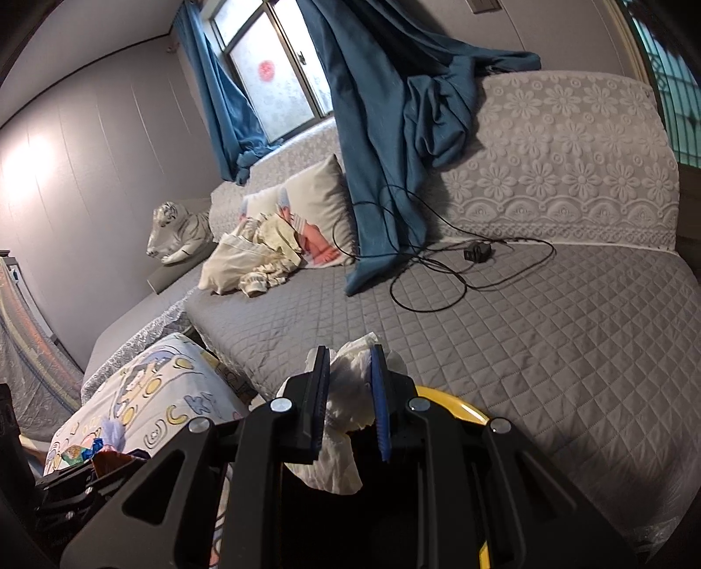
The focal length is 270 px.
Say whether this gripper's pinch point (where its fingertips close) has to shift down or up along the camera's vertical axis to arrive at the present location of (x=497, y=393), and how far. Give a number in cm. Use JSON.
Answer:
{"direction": "down", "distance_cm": 11.7}

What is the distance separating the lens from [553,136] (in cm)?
44.5

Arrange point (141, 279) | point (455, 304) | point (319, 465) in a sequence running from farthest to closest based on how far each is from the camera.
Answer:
1. point (141, 279)
2. point (455, 304)
3. point (319, 465)

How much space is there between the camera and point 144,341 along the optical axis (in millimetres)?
1151

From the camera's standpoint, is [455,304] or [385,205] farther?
[385,205]

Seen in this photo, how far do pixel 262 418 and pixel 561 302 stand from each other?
0.541 m

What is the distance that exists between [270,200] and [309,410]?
1.220 m

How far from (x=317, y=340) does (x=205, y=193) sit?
227.7cm

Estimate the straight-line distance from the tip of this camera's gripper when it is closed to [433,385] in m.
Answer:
0.303

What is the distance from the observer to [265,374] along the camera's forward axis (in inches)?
23.51

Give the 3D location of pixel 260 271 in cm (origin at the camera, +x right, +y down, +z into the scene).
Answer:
(-33.6, -5.0, 97.1)

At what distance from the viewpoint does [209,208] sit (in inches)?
81.90

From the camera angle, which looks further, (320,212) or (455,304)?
(320,212)

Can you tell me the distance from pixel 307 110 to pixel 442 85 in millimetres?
1179

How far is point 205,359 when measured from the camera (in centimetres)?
67.5

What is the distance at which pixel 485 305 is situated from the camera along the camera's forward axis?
0.487m

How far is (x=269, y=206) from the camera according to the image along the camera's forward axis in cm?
115.8

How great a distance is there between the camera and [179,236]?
189.8 cm

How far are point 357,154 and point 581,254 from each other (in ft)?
2.361

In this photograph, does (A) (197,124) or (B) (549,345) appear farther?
(A) (197,124)

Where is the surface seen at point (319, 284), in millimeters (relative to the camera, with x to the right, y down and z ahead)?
(-95, -2, 833)

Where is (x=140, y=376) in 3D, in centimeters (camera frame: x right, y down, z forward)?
(-48.7, 21.3, 45.7)

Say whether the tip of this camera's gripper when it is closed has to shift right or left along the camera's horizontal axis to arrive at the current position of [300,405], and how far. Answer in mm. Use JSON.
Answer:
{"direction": "left", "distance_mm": 18}

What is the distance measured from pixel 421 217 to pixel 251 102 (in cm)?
184.9

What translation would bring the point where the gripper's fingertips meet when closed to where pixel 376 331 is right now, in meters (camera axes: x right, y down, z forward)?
(0.053, 0.058, 0.415)

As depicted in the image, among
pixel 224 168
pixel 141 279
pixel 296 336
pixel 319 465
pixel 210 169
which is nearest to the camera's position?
pixel 319 465

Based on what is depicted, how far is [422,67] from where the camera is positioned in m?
0.747
